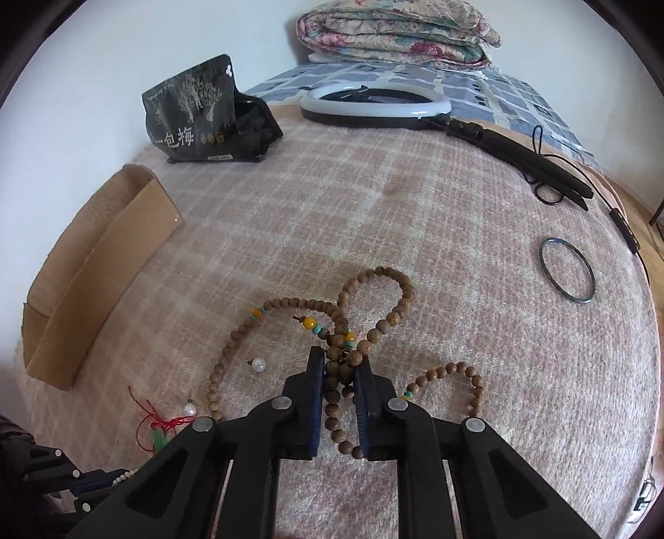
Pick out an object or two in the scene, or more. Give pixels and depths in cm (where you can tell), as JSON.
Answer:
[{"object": "ring light", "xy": [373, 101]}, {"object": "dark bangle", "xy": [567, 269]}, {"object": "loose pearl", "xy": [258, 365], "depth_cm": 14.6}, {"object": "black pouch", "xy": [199, 115], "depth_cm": 24.3}, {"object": "brown wooden bead necklace", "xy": [390, 319]}]

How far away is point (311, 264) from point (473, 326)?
120 millimetres

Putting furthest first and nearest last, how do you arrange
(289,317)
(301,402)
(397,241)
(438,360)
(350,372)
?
(397,241) > (289,317) > (438,360) > (350,372) > (301,402)

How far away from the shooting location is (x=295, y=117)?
1.126 feet

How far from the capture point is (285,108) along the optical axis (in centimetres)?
38.3

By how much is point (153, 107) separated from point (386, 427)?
48.0 cm

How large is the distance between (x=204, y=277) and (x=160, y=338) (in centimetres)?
6.2

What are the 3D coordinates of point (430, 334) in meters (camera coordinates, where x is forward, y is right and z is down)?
(0.147, 0.059, 0.028)

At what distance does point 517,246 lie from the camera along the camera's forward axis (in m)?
0.172

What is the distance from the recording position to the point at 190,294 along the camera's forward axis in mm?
185

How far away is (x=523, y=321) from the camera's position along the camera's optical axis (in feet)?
0.457

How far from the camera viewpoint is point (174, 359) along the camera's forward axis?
157 mm

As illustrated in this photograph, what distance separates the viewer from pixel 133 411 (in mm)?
136

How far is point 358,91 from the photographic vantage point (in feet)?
1.225

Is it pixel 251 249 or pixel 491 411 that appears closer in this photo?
pixel 491 411

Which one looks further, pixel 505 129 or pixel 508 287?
pixel 505 129

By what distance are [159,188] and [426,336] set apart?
259mm

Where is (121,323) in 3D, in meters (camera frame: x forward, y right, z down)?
(0.180, -0.202, 0.033)
